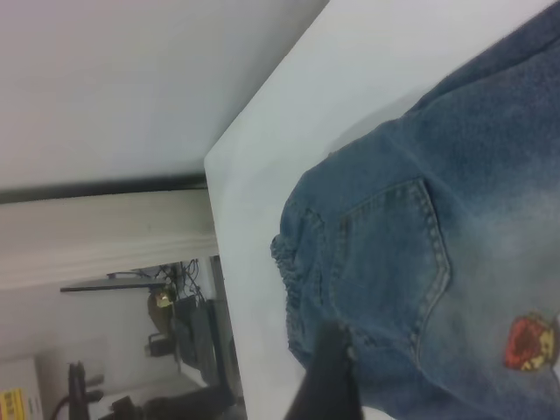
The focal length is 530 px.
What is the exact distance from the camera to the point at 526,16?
9.93 inches

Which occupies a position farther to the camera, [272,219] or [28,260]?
[28,260]

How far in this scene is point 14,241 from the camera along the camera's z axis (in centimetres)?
88.1

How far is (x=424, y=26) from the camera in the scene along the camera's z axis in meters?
0.322

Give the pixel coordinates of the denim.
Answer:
(438,220)

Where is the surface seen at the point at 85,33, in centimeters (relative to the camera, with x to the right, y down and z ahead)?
(-17.4, -16.7, 49.4)

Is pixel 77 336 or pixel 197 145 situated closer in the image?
pixel 197 145

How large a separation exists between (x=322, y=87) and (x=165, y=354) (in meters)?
2.587

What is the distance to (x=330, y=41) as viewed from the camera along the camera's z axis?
440 mm

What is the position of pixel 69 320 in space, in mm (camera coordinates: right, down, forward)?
(-1101, 569, 2878)

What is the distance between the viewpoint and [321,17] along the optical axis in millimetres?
450

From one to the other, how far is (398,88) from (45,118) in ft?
1.576

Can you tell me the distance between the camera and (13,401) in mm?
2768

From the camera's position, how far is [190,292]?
203.4 cm

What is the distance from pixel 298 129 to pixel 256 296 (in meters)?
0.302

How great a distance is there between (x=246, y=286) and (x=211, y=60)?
1.135 ft

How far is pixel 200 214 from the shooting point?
101.9 centimetres

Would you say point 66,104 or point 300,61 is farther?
point 66,104
